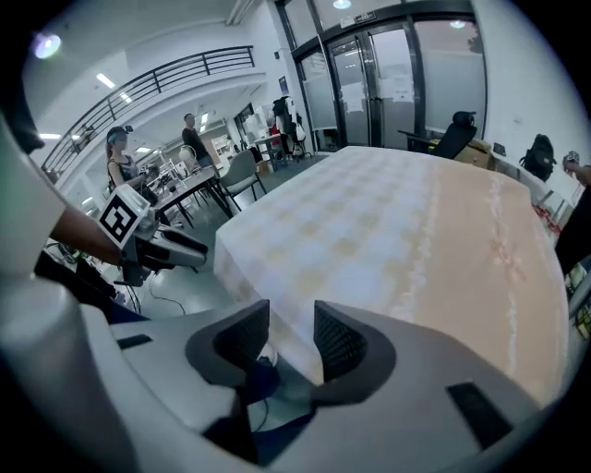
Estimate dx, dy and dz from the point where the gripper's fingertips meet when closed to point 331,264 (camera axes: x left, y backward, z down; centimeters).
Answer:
(-5.5, -6.2, -1.3)

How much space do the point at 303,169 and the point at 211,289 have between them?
2734mm

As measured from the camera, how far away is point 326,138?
3.125 meters

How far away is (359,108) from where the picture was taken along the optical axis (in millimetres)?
1900

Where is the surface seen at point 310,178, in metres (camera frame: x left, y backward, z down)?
(-0.048, -0.380, -0.153)

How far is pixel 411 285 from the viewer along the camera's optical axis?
0.396 feet

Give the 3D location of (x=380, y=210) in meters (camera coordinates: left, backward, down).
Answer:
(-0.152, -0.219, -0.039)

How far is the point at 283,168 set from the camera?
319.6 centimetres

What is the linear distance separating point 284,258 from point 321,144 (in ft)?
13.307

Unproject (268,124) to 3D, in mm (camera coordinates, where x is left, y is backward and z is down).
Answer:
(745, -3452, -3172)

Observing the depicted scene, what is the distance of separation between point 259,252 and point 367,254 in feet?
0.511

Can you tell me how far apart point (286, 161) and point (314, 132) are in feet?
3.463

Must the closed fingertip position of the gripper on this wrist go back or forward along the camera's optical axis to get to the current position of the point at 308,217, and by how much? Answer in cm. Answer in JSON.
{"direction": "forward", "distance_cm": 14.3}

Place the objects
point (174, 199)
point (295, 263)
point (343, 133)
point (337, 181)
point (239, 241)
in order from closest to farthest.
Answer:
1. point (295, 263)
2. point (239, 241)
3. point (337, 181)
4. point (174, 199)
5. point (343, 133)

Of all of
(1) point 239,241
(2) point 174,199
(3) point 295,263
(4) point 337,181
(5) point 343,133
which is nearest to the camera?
(3) point 295,263

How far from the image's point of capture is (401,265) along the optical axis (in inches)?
5.53

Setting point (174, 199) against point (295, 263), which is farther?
point (174, 199)

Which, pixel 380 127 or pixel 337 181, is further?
pixel 380 127

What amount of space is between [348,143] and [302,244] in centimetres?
330.5

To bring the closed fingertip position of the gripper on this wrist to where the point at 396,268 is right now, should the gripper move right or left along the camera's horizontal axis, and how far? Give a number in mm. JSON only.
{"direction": "right", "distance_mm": 128}

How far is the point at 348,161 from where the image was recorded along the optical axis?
433mm

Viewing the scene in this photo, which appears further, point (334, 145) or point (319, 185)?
point (334, 145)

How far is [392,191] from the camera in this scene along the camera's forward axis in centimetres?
24.9

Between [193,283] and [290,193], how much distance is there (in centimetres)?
169.3

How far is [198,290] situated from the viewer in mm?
1289

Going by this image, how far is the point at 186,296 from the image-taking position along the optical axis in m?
1.254

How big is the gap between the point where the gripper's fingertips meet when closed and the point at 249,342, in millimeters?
42
